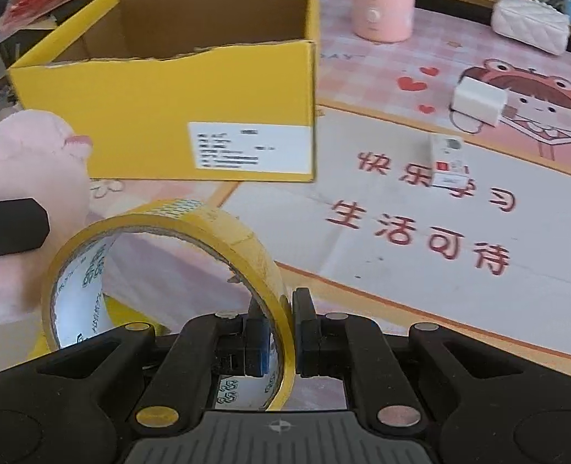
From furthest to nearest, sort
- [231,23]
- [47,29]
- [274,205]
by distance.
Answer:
[47,29], [231,23], [274,205]

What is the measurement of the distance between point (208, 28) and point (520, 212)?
0.379 meters

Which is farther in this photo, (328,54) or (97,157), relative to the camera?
(328,54)

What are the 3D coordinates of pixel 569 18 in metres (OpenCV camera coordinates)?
(0.476, -0.340, 0.490)

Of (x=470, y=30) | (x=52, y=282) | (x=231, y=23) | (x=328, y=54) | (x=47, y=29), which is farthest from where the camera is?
(x=47, y=29)

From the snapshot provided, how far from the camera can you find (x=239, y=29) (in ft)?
1.395

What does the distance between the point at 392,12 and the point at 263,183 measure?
31.9cm

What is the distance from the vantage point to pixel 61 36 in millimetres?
308

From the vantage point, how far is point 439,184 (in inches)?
12.24

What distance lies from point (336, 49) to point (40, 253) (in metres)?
0.451

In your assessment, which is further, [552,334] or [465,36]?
[465,36]

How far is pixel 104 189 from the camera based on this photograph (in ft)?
1.069

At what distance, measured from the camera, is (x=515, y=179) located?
313 millimetres

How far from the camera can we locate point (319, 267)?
268mm

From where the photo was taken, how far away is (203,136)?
0.291m

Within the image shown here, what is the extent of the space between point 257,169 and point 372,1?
31.2 cm

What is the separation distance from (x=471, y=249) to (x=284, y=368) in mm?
206

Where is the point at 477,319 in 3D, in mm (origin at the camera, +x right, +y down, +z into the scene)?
(120, 56, 234)

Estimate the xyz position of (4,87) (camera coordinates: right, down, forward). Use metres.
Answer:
(-1.834, -0.901, 2.094)

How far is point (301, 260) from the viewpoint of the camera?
0.891ft

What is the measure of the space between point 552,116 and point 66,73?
47.6cm

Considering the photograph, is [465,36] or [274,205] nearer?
[274,205]

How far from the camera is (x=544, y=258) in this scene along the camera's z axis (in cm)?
25.7
